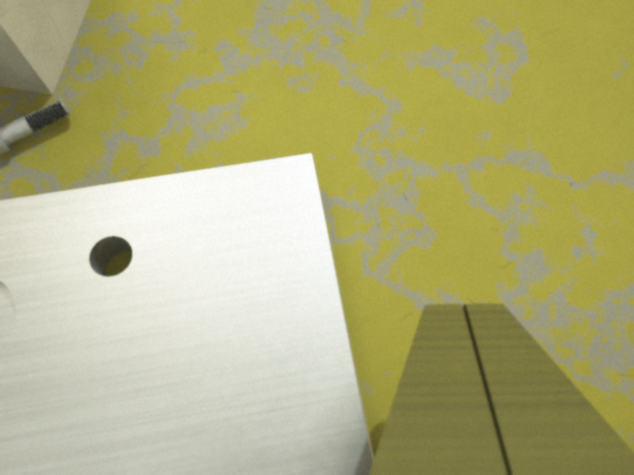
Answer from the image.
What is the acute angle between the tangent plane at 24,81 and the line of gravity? Approx. 0°
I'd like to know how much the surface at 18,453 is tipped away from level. Approx. 0°
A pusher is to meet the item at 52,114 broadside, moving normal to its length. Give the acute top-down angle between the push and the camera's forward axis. Approx. 33°
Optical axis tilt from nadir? Approx. 20°
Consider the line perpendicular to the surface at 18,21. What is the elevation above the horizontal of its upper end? Approx. 0°
